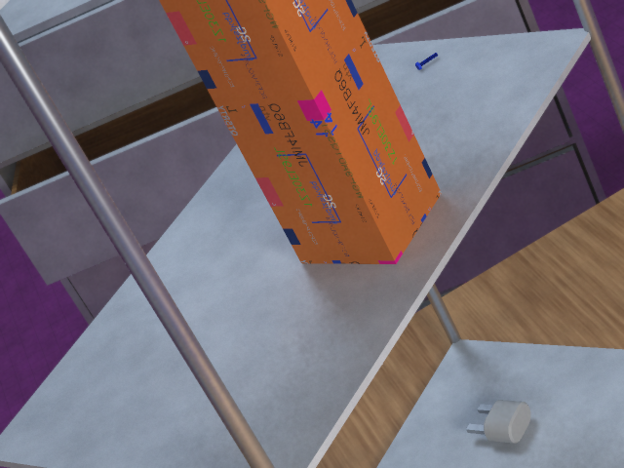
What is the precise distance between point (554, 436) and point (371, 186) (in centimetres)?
39.2

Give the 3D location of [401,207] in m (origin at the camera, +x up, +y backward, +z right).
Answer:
(0.016, -0.963, 0.054)

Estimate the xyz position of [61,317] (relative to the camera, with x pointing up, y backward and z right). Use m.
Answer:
(-0.170, -3.249, -0.509)

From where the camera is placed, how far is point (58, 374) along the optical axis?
102.0cm

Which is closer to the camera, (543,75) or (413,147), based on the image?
(413,147)

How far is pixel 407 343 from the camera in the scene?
1427mm

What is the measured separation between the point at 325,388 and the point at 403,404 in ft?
1.572

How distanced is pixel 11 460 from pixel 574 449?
1.526 feet

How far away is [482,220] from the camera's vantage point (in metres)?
2.404

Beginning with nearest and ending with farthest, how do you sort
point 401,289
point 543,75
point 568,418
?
point 401,289 → point 543,75 → point 568,418

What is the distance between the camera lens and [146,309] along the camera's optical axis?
1.037 m

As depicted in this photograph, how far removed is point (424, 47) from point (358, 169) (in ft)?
0.851

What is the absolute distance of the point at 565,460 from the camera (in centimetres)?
122.2

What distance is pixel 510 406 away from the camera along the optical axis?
49.67 inches

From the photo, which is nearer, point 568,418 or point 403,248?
point 403,248

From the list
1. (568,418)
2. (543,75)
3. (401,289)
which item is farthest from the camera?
(568,418)

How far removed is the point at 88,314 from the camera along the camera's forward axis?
245.7cm

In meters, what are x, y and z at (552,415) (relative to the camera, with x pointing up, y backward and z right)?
(-0.144, -1.267, 0.191)

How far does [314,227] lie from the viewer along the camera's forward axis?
97.2 centimetres

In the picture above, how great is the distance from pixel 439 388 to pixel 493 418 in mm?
101

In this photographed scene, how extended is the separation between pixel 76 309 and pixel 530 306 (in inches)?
77.69

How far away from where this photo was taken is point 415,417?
133.4cm

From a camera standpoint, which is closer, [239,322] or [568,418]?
[239,322]
